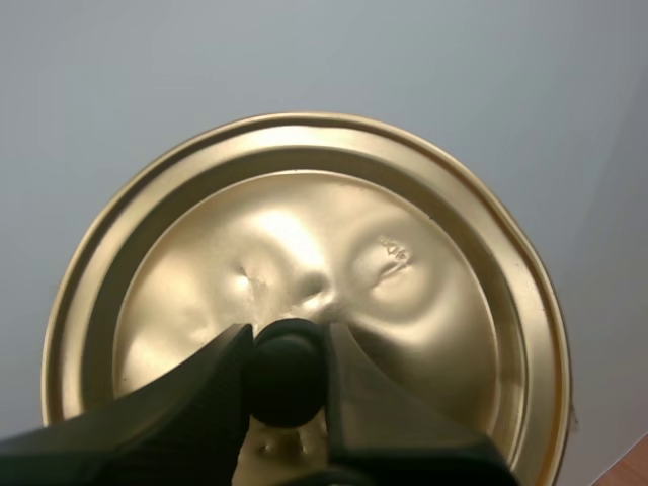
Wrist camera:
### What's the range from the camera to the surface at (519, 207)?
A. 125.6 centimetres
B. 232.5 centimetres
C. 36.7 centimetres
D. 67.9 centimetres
C

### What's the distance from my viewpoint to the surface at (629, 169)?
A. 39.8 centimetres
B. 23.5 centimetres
A

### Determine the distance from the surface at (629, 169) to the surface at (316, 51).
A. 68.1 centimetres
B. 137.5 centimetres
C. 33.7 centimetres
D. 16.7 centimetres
C

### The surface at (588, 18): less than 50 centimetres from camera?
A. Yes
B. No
A

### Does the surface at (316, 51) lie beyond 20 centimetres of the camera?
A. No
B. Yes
B

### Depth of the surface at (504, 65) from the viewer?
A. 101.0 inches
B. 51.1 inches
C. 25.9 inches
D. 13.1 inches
D

